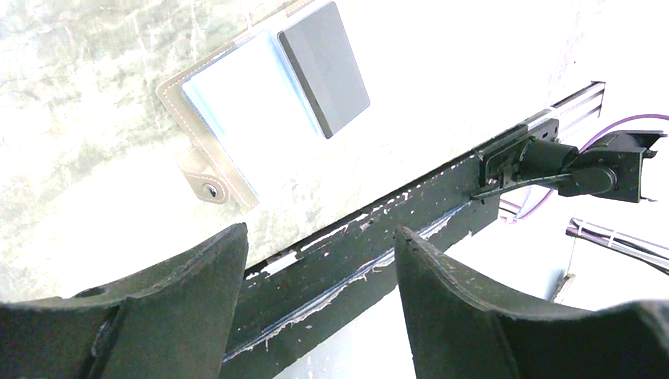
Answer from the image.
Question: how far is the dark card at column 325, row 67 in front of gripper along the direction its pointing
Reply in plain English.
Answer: It's 149 mm.

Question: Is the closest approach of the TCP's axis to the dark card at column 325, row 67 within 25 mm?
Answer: yes

